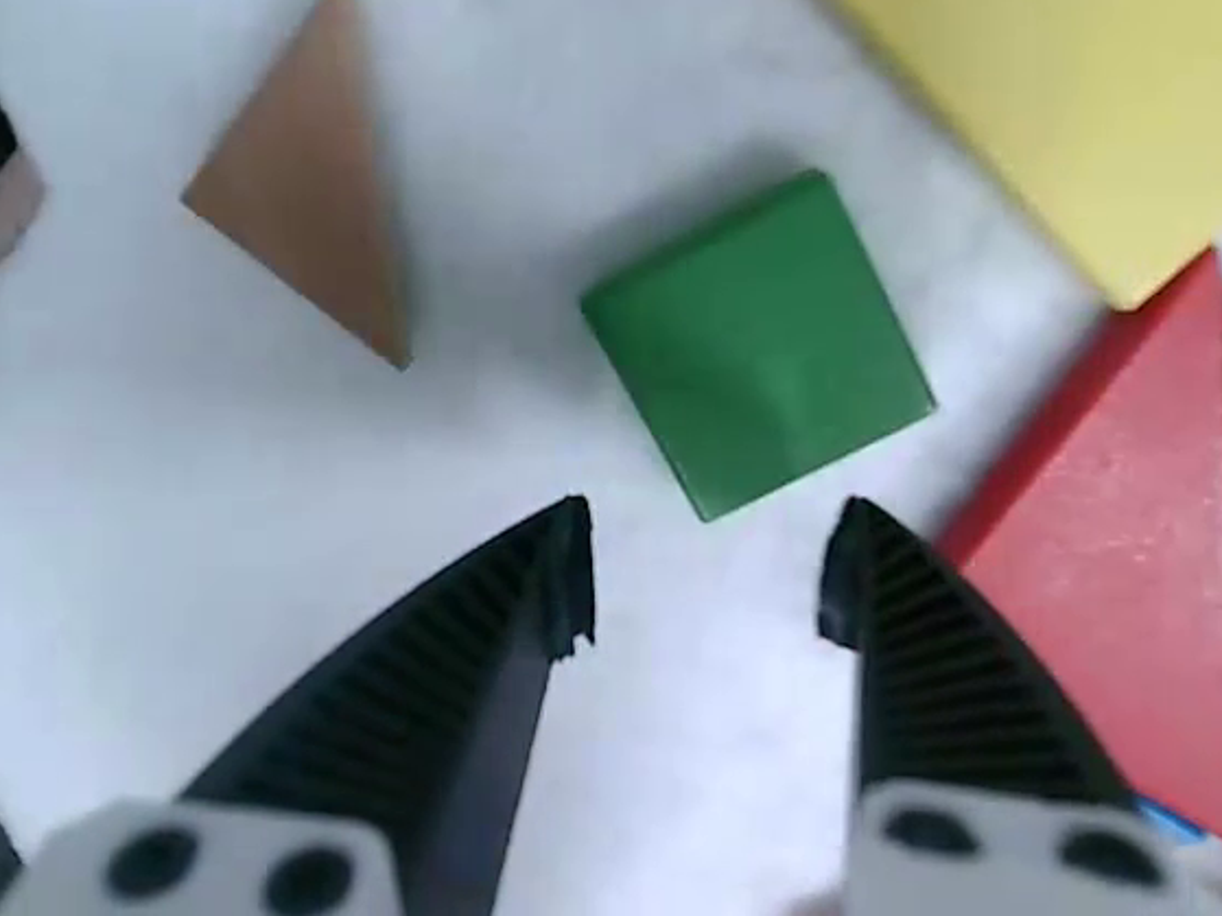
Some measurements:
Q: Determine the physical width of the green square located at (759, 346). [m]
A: around 0.036 meters
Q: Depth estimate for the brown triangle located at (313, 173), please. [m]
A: around 0.119 meters
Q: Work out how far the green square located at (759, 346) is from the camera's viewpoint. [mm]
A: around 128 millimeters
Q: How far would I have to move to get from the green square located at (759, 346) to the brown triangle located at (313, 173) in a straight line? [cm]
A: around 5.9 centimeters
